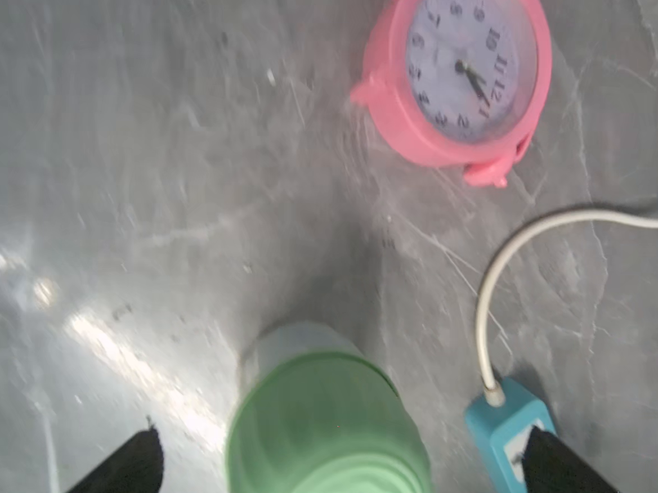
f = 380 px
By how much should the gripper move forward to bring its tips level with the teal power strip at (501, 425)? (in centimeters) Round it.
11 centimeters forward.
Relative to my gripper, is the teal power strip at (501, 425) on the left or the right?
Right for the teal power strip at (501, 425).
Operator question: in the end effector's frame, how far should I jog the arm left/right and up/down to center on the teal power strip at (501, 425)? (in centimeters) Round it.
It's 10 centimeters right and 14 centimeters down.
